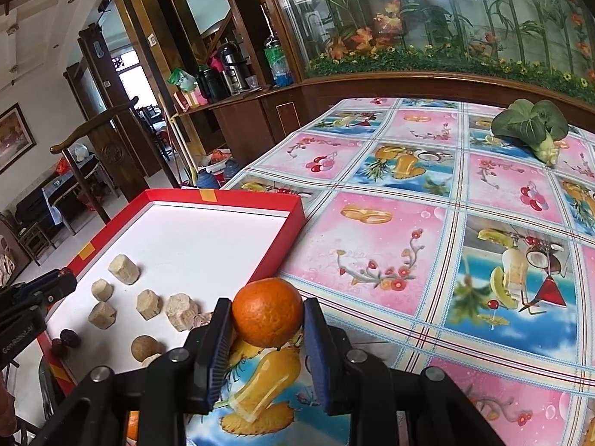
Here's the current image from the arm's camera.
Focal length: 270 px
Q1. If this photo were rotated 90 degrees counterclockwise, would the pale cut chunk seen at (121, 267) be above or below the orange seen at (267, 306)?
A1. below

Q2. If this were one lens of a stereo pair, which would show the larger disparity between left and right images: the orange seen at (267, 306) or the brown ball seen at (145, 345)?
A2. the orange

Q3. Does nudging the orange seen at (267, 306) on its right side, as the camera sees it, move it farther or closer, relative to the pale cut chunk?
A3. closer

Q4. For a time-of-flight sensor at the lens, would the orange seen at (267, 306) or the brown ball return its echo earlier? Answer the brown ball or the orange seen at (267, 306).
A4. the orange

